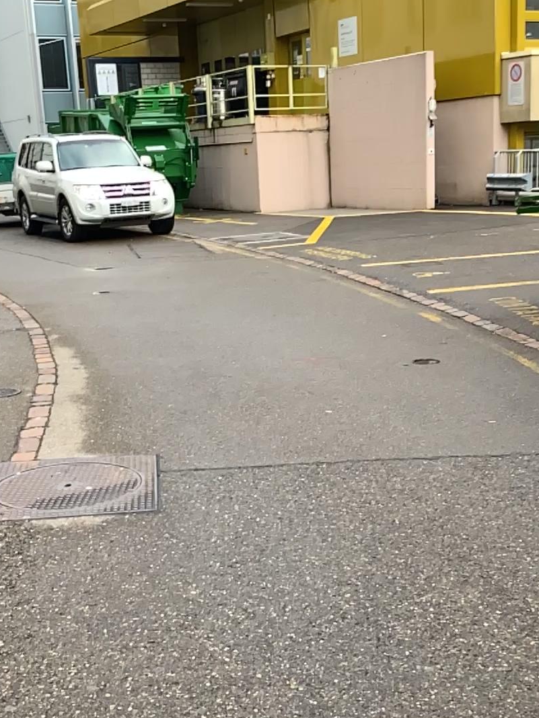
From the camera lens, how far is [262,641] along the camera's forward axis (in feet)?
10.9

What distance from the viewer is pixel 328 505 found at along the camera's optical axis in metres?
4.46

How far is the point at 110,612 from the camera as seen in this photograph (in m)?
3.56

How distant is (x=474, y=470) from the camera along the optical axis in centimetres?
485

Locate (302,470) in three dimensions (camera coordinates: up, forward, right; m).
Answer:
(-0.51, 4.88, 0.15)

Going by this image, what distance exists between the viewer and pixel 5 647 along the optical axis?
3.32m

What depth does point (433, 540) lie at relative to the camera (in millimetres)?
4101

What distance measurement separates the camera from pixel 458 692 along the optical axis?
3.01 meters

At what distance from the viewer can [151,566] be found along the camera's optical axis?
12.9ft

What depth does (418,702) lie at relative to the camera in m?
2.96
